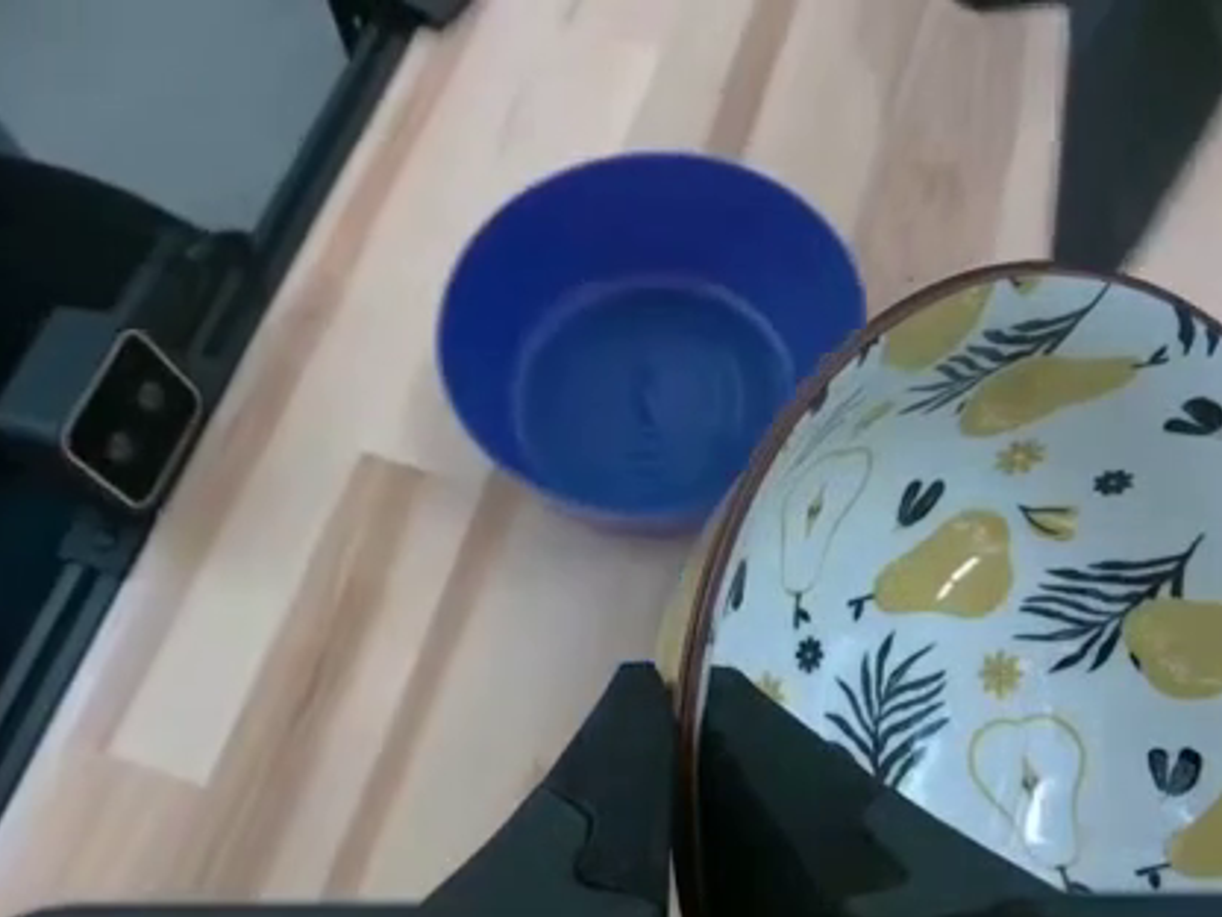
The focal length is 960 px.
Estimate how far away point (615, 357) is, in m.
0.30
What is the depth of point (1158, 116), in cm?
14.9
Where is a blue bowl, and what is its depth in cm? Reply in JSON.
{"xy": [653, 304], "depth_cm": 31.0}
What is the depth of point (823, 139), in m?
0.33
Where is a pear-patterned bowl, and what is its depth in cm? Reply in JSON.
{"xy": [1044, 586], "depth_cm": 14.9}
